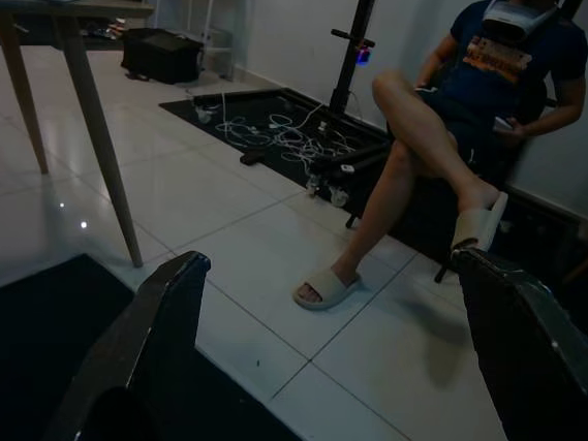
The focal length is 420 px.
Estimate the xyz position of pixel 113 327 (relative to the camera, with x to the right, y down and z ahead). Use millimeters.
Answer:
(-35, 21, 83)

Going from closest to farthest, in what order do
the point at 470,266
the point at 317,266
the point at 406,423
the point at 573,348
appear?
the point at 573,348, the point at 470,266, the point at 406,423, the point at 317,266

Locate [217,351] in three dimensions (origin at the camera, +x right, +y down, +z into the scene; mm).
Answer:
(-183, 315, 1028)

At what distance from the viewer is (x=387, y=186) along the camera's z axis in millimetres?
1177

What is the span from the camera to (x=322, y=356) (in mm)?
1077

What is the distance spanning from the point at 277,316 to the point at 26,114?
100.0 centimetres

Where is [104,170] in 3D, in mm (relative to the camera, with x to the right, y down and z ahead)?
(-466, -123, 1046)

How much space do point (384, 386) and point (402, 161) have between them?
58.2cm

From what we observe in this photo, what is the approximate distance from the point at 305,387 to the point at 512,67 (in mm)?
1169

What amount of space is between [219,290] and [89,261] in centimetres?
36.9

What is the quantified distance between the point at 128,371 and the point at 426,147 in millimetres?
1095

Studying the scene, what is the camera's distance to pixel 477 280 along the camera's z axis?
0.095 m

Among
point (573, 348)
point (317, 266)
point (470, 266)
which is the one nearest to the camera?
point (573, 348)

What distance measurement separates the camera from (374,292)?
4.358 ft

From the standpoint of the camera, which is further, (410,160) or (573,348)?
(410,160)

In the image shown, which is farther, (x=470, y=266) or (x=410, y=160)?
(x=410, y=160)

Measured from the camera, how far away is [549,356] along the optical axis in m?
0.071

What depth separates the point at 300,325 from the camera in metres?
1.146

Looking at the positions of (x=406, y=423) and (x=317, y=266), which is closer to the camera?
(x=406, y=423)

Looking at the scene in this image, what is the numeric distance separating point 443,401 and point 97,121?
107.4cm

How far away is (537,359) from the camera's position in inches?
2.88

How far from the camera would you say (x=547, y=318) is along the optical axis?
0.074 m

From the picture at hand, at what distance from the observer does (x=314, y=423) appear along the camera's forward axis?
3.044ft
